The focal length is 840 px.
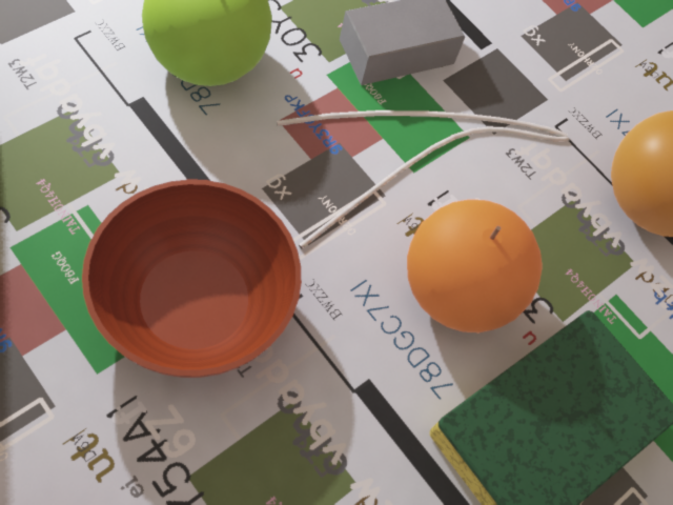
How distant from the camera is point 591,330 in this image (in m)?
0.446

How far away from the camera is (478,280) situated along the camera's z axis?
16.17 inches

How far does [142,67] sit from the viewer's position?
0.511 metres

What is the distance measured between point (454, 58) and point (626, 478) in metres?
0.275

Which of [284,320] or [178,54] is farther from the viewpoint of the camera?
[178,54]

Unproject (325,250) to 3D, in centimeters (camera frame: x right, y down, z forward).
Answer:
(-0.6, -0.1, 47.3)

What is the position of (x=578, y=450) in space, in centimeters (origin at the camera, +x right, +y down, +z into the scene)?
(12.0, 9.9, 41.6)

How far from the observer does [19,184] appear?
1.523 ft

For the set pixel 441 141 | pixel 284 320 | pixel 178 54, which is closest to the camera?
pixel 284 320

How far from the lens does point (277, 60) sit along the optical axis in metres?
0.528

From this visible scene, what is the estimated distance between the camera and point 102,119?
19.31 inches

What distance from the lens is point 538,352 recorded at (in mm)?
436

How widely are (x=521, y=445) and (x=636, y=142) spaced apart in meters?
0.187

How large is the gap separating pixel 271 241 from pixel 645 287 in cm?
22.3

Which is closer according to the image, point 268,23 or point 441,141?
point 268,23

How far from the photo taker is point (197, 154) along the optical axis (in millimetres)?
489

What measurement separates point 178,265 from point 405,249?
129 mm

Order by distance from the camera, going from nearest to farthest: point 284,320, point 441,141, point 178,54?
point 284,320 < point 178,54 < point 441,141

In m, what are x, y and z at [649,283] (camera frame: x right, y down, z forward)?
(0.185, 0.018, 0.494)

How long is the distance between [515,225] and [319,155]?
0.134 meters

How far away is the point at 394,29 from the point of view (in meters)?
0.516

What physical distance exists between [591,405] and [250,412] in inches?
6.85
